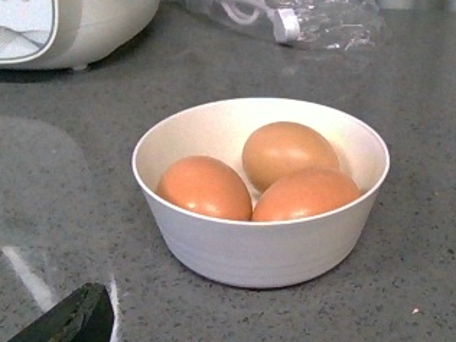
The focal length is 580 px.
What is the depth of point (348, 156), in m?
0.30
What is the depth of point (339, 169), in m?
0.30
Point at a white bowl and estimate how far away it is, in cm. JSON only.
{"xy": [237, 253], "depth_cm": 23.3}
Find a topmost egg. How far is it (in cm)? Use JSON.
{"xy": [282, 147], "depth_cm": 28.8}
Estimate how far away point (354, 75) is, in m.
0.49
